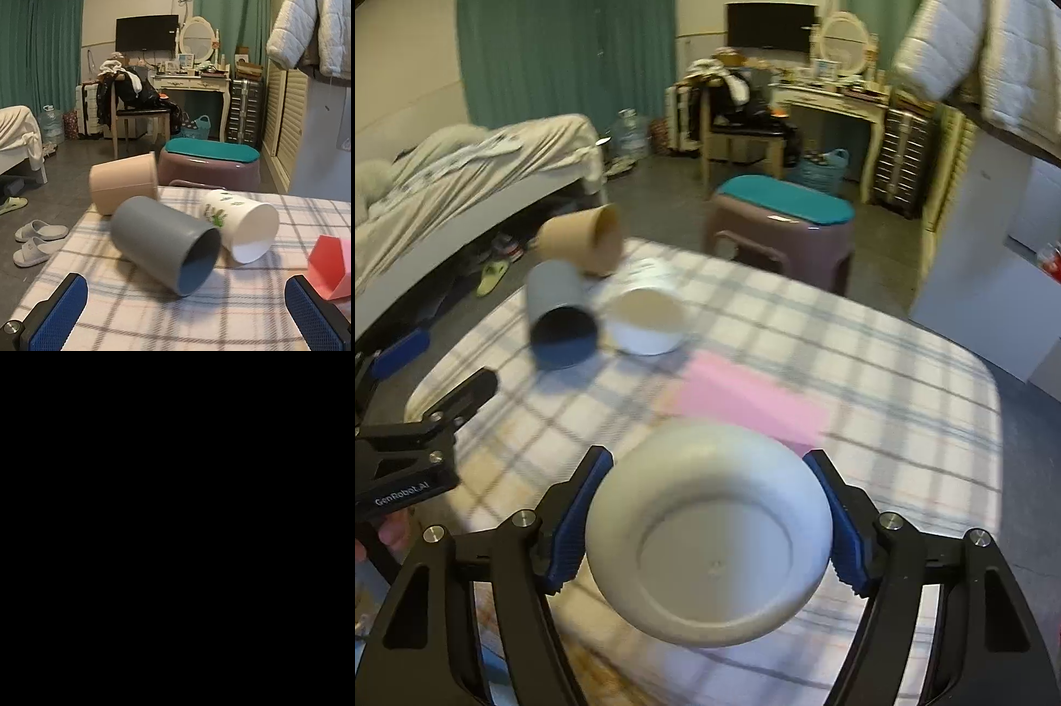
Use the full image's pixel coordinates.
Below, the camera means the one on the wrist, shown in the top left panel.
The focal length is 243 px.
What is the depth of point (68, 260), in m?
0.256
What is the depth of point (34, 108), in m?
2.869
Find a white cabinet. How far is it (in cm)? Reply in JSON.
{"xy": [344, 143], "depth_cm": 102.2}
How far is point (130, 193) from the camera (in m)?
0.303
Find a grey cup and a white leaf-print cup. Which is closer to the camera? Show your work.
Grey cup: at (167, 245), depth ≈ 20.2 cm
White leaf-print cup: at (242, 227), depth ≈ 24.0 cm
Compare the depths: 20.2 < 24.0
Closer to the camera: grey cup
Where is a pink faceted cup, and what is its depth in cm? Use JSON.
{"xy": [344, 268], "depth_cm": 18.3}
